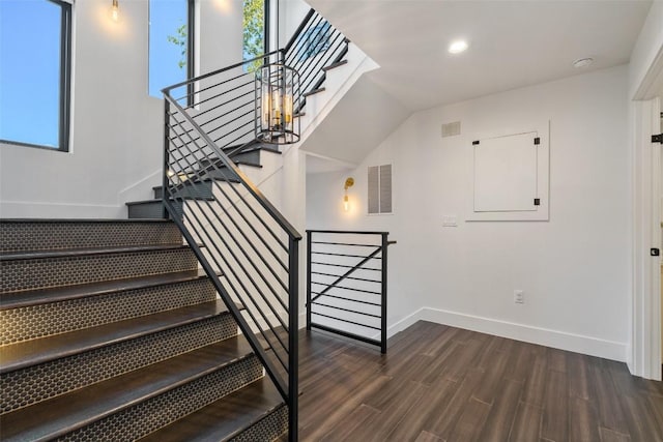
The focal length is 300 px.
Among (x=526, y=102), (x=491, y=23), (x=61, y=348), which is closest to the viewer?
(x=61, y=348)

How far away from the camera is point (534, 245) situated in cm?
320

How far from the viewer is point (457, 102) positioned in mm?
3670

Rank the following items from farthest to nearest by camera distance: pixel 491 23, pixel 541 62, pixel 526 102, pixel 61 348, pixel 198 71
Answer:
pixel 198 71
pixel 526 102
pixel 541 62
pixel 491 23
pixel 61 348

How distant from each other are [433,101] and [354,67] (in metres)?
1.24

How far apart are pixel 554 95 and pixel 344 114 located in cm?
214

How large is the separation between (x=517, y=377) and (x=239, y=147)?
3298mm

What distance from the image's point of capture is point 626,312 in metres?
2.77

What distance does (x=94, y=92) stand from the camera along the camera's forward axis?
3.05 metres

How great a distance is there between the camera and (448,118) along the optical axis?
3.74 metres

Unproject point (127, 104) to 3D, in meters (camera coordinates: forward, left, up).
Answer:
(3.29, 2.20, 1.27)

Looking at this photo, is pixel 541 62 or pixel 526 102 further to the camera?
pixel 526 102

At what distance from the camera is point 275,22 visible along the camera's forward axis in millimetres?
5184

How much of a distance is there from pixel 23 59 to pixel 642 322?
5.77 metres

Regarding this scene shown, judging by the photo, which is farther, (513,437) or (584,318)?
(584,318)

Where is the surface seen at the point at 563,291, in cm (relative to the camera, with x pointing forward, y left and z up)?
(305, -232, -71)

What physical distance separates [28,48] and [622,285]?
583cm

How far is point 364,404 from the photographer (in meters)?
2.05

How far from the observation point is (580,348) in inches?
115

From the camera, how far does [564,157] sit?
304 centimetres

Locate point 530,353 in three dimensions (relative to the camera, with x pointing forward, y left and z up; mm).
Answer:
(2910, -1908, -1269)

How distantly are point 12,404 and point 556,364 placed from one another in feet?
11.8

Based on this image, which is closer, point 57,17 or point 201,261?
point 201,261
